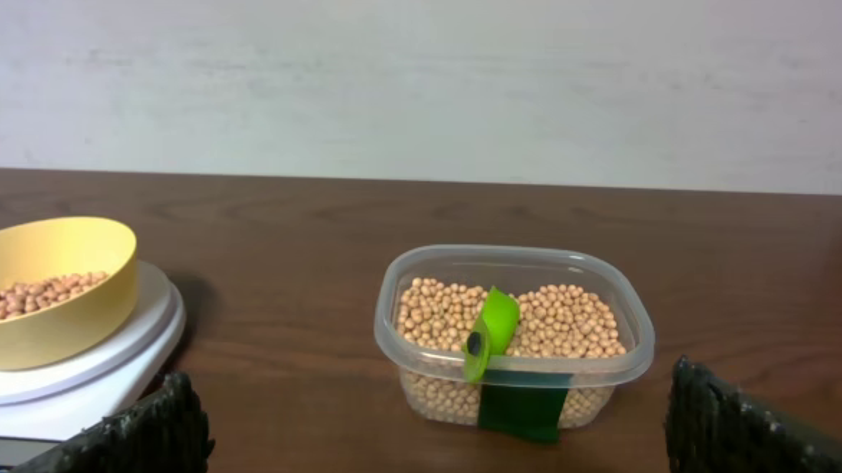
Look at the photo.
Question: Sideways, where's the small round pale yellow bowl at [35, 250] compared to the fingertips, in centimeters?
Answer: left by 27.4cm

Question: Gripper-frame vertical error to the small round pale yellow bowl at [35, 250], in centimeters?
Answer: down by 6.1cm

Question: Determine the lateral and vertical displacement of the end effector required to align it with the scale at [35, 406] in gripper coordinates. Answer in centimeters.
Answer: left by 22.7cm, down by 12.1cm

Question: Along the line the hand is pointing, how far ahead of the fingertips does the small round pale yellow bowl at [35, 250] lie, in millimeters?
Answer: about 220mm

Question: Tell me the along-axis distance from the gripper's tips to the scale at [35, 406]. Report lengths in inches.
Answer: about 5.2in

